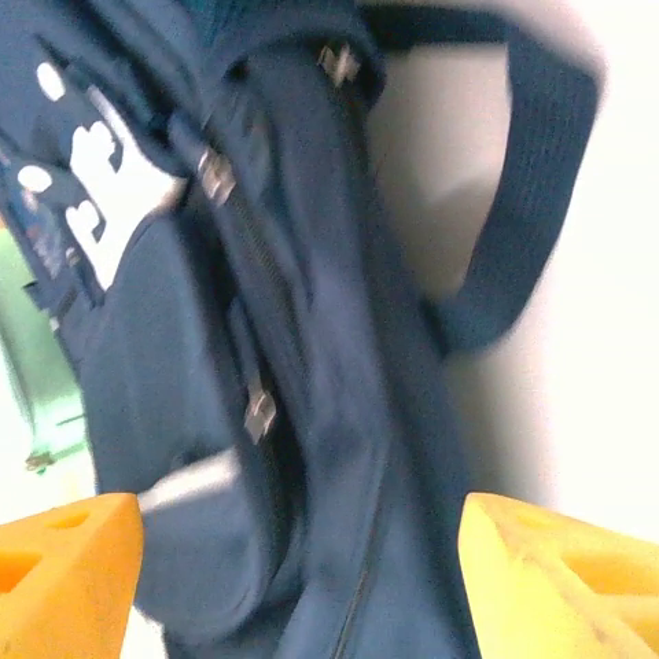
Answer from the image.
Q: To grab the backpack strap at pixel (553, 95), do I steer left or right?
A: right
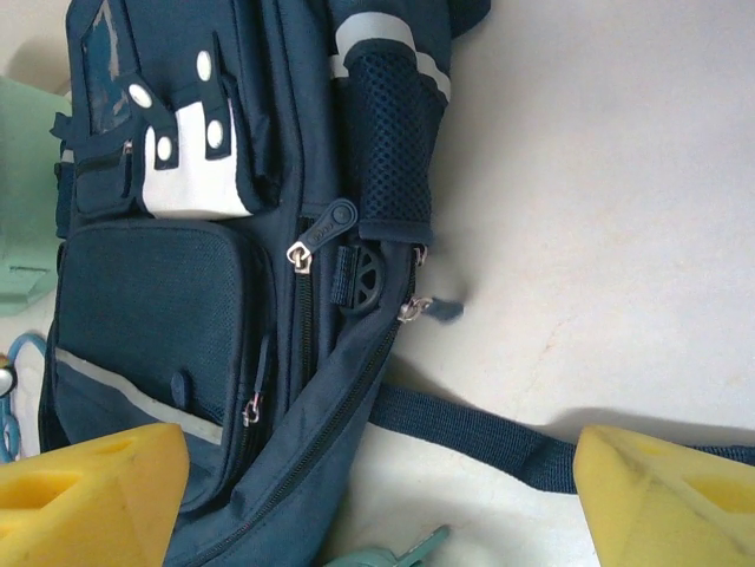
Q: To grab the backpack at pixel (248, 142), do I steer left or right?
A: left
